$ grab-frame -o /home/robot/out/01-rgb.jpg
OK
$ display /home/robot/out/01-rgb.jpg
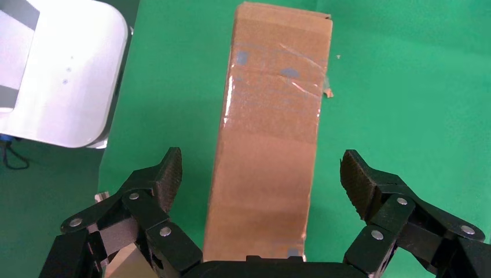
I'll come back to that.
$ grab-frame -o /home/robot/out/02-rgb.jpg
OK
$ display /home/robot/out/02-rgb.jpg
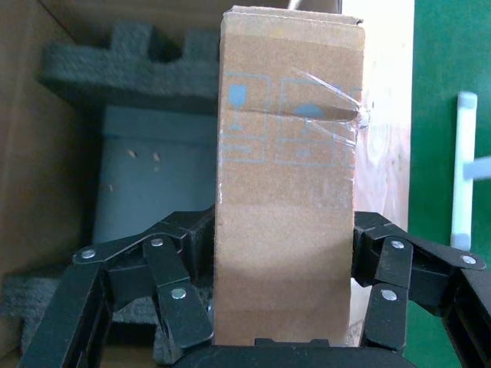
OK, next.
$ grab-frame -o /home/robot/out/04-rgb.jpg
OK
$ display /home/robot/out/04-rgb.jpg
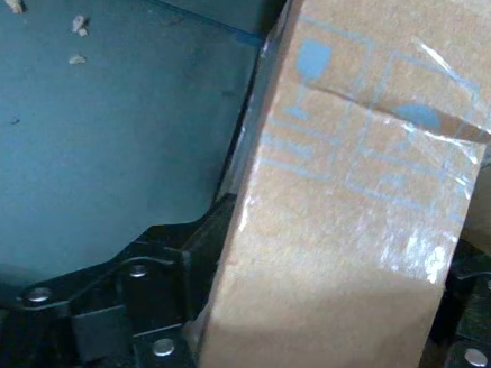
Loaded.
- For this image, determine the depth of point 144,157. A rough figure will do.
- approximately 10 in
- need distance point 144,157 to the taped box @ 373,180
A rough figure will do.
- approximately 6 in
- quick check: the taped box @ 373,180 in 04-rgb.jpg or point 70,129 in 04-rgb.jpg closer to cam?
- the taped box @ 373,180 in 04-rgb.jpg
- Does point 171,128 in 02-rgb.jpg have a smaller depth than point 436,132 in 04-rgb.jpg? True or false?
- false
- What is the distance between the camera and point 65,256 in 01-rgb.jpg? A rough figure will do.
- approximately 3 in
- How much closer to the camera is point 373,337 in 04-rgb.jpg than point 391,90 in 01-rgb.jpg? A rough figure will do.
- 9 in
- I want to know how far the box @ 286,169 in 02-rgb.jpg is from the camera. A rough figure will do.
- approximately 5 in
